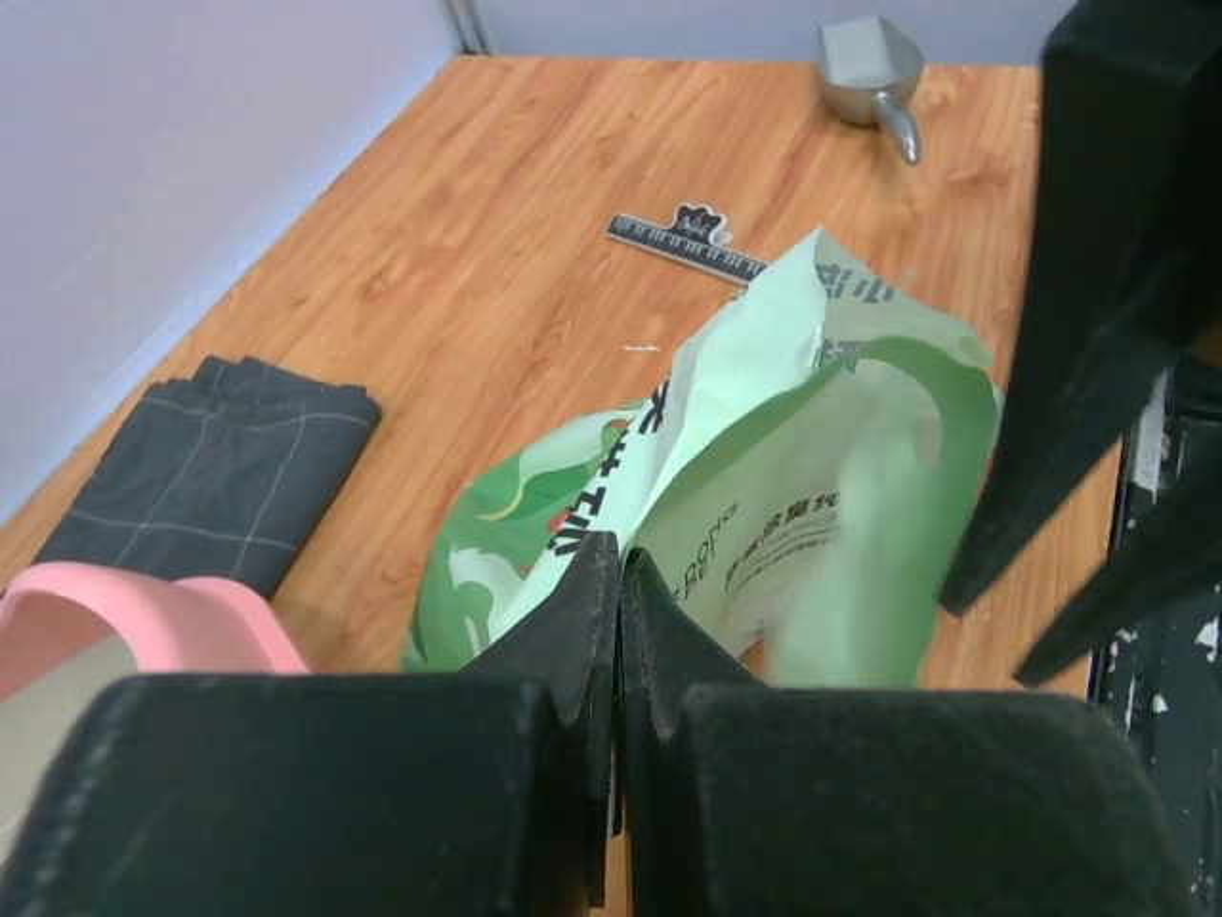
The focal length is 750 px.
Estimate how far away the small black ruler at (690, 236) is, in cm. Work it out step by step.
Actual size ≈ 4.7 cm
Opposite edges: (681, 263), (701, 205)
Size in pixels = √((701 − 681)² + (263 − 205)²) = 61 px
Distance = focal length × actual size ÷ size in pixels = 750 × 4.7 ÷ 61 = 57.8 cm
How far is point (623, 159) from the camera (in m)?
0.662
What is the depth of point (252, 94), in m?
0.673
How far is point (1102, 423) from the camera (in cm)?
14.2
